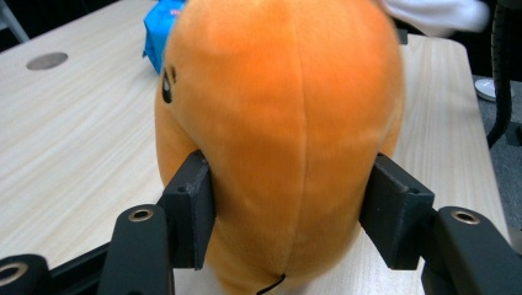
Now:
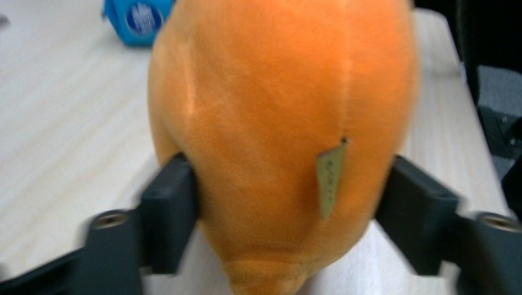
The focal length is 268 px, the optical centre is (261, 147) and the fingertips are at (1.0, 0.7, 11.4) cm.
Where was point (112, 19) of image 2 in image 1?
[150, 54]
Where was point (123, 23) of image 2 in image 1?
[159, 59]
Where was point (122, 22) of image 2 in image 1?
[158, 58]
